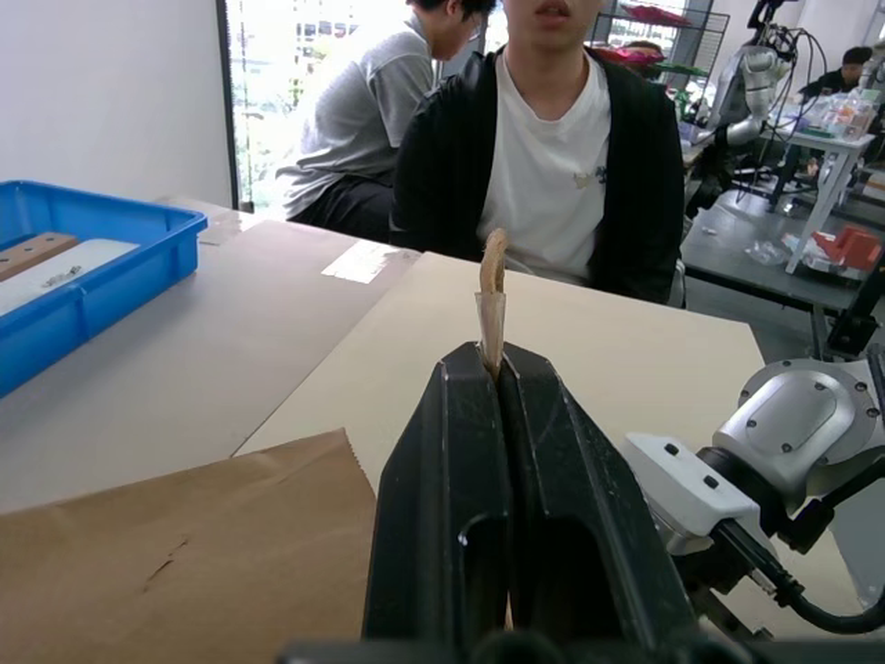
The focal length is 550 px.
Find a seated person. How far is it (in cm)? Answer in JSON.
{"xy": [555, 166], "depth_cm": 87.9}
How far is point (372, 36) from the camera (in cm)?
120.1
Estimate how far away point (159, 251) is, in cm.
51.1
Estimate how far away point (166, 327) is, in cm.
50.0
